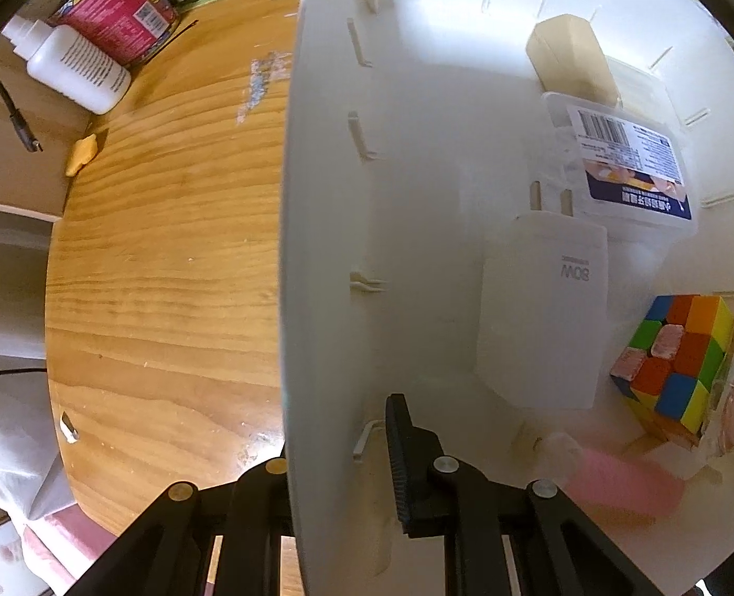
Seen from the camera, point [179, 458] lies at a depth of 5.9 in.
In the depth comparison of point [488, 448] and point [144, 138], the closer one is point [488, 448].
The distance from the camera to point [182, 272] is 6.0 in.
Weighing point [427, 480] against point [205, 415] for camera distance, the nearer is point [427, 480].
